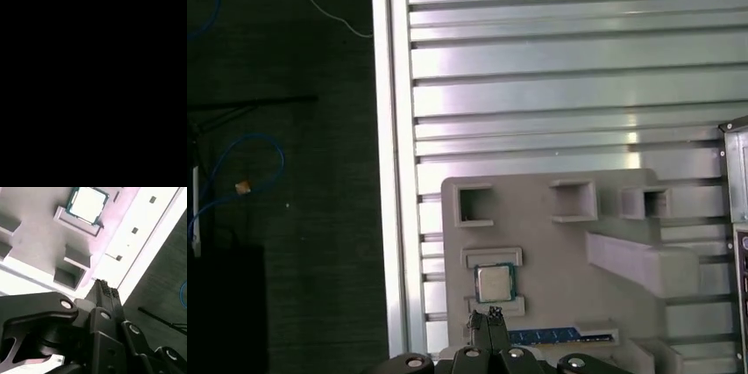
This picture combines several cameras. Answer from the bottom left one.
[request] Is the breadth of the cpu at pixel [88, 202] smaller than 20 millimetres?
[A] No [B] Yes
[reply] [A]
[request] distance camera the cpu at pixel [88, 202]
[A] 289 millimetres [B] 568 millimetres [C] 1118 millimetres
[reply] [A]
